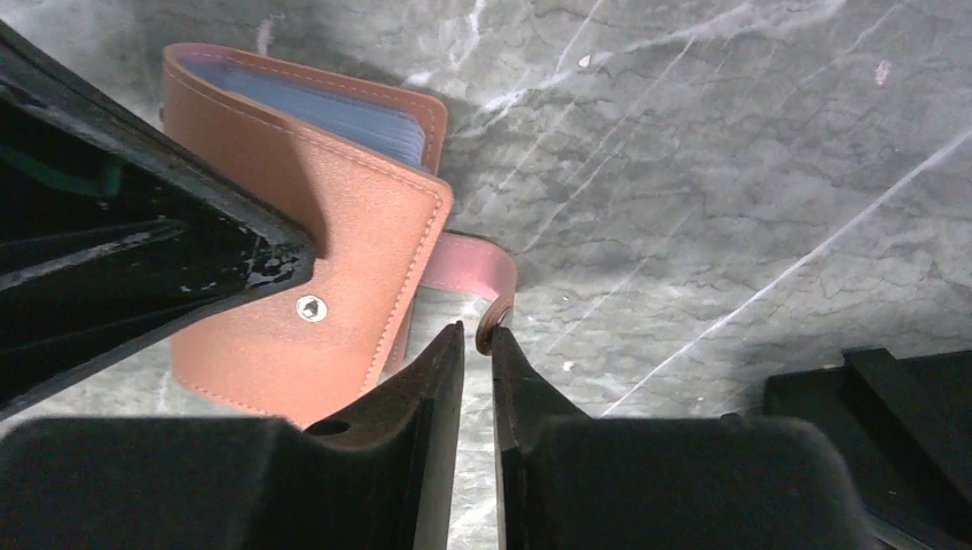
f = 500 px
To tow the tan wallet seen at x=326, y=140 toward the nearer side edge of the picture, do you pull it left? yes
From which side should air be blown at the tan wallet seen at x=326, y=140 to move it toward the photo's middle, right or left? left
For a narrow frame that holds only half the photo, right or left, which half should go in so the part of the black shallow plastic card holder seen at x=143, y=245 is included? left
